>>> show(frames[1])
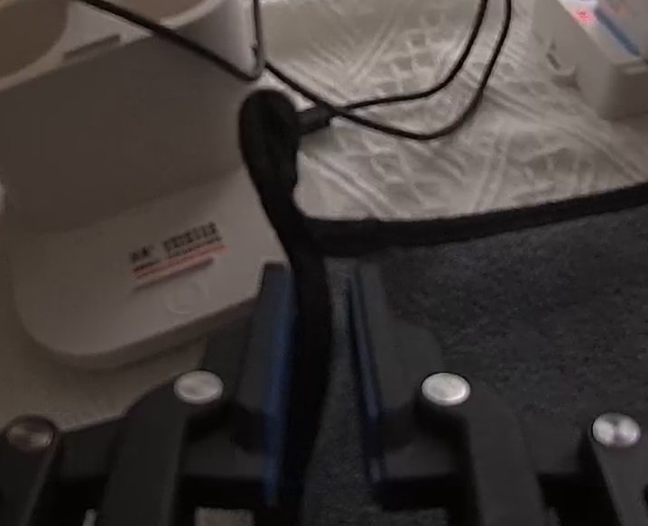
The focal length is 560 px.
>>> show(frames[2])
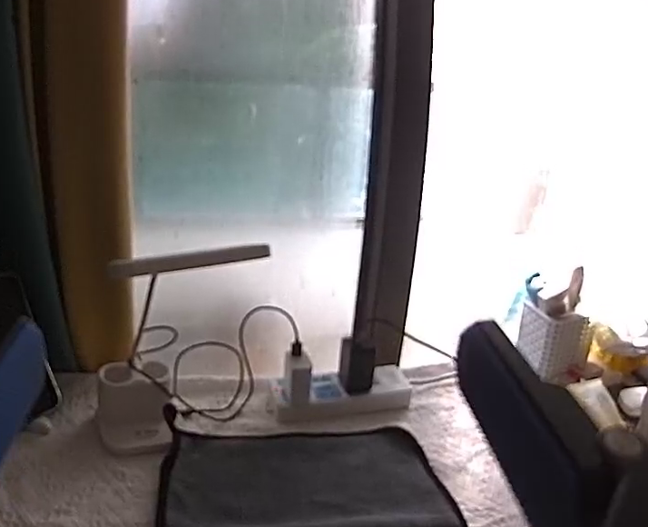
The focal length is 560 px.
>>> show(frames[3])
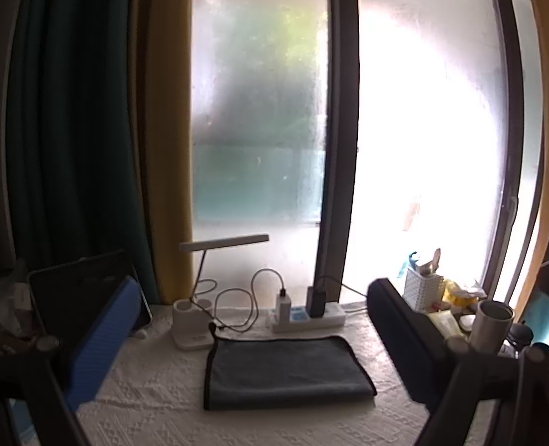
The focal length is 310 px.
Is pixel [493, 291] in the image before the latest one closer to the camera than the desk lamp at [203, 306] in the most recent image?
No.
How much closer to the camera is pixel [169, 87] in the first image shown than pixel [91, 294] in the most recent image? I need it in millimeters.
385 mm.
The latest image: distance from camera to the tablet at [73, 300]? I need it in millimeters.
489 mm.
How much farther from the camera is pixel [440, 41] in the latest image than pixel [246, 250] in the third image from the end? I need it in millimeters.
625 mm.
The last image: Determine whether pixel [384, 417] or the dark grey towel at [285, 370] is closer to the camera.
Pixel [384, 417].
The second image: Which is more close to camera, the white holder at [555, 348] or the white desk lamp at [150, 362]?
The white desk lamp.
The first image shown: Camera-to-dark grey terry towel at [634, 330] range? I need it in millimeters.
139 mm.
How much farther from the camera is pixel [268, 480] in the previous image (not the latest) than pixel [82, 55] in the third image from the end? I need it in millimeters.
459 mm.
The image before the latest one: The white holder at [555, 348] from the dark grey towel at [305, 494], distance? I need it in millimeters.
428 mm.
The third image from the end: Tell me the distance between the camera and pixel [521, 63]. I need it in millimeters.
209 mm.
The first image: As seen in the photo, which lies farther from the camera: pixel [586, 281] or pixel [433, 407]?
Pixel [586, 281].
